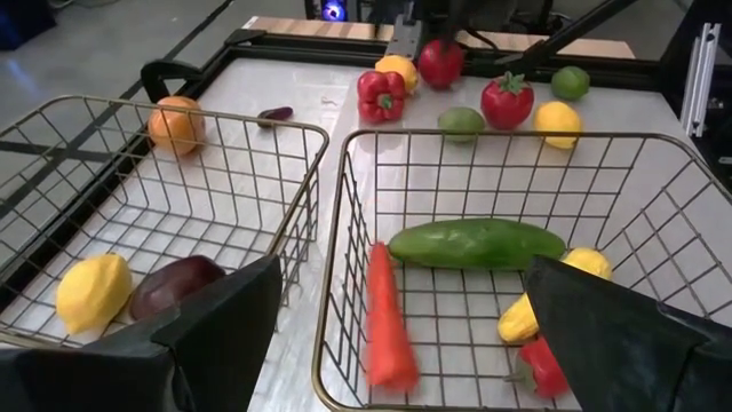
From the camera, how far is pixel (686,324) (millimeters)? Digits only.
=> 64
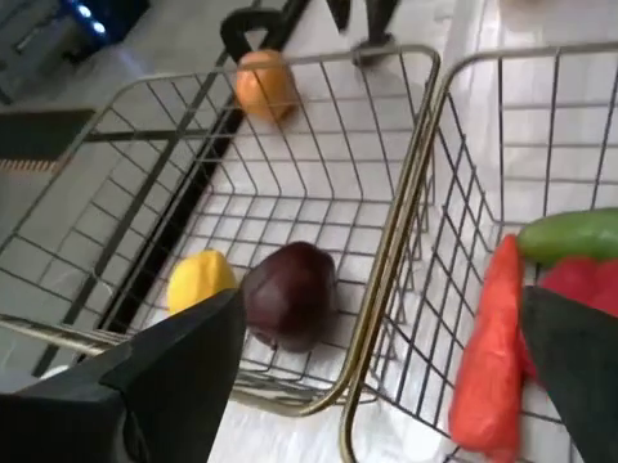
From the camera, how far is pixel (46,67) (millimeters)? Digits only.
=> 3321
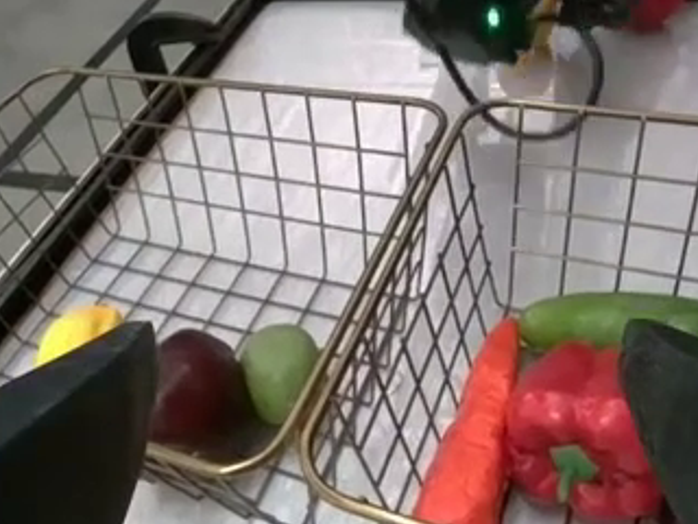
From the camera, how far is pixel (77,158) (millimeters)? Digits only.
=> 2146
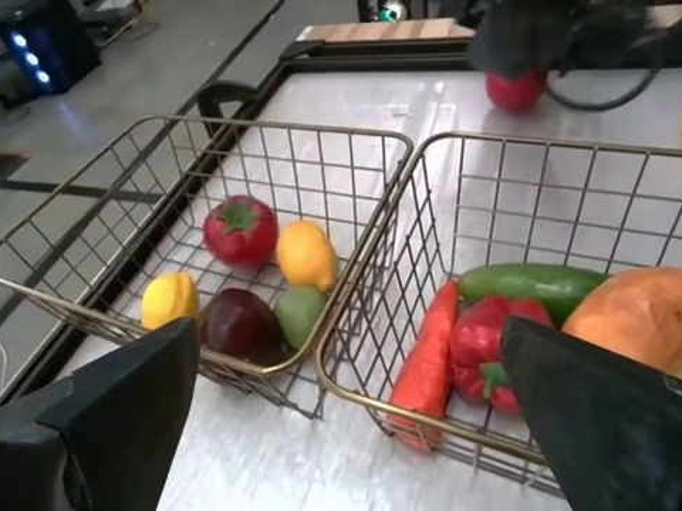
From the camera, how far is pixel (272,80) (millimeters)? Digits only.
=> 709
